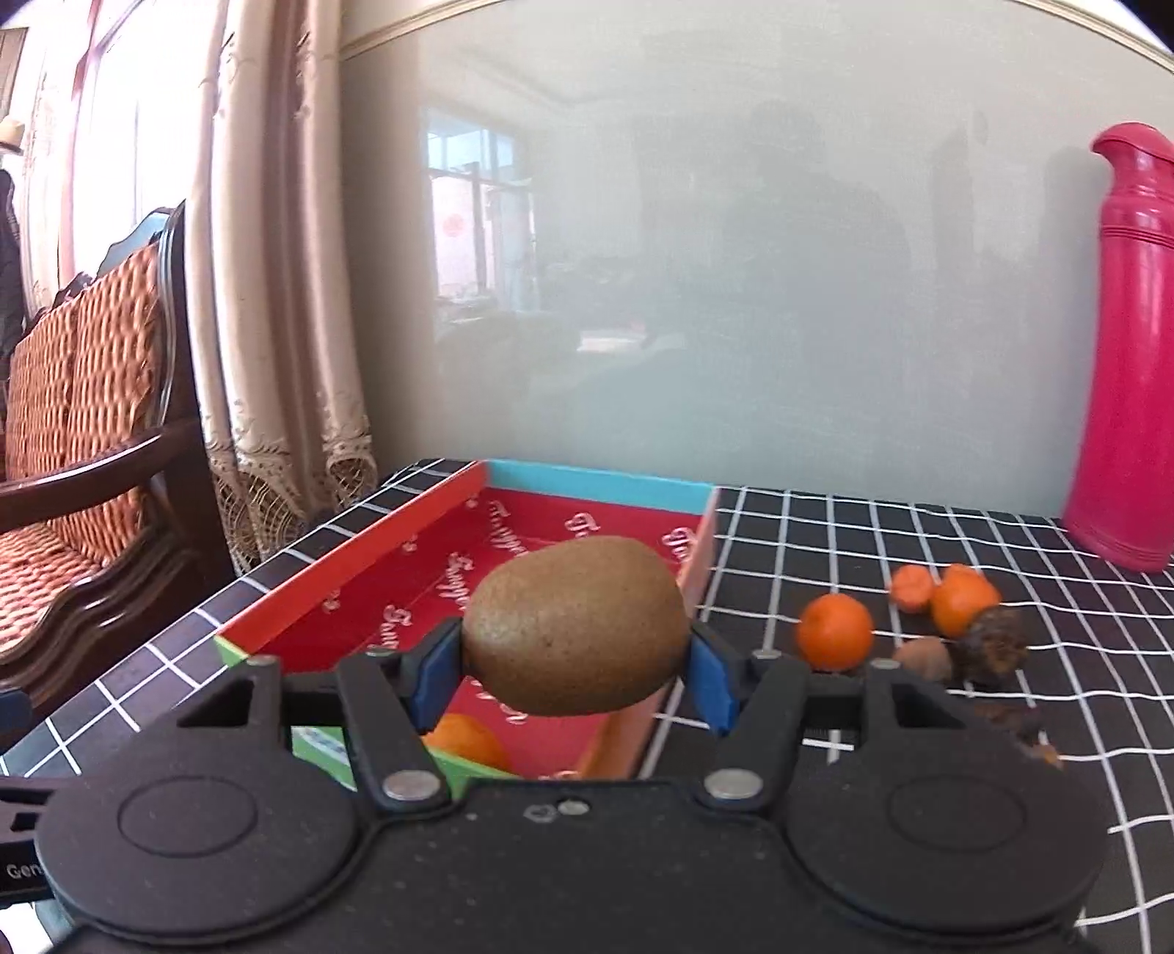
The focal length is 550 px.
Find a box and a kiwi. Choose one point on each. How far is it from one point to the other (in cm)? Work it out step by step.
Box: at (405, 574), depth ≈ 31.7 cm
Kiwi: at (577, 627), depth ≈ 10.9 cm
Difference in the image plane ≈ 10.4 cm
Depth difference = 31.7 - 10.9 = 20.8 cm
Straight-line distance = √(difference in the image plane² + depth difference²) = √(10.4² + 20.8²) = 23.3 cm
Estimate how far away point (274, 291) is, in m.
0.514
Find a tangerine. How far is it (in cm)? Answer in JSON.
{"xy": [833, 634], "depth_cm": 23.8}
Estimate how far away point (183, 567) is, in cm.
60.7
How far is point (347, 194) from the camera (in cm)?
56.7
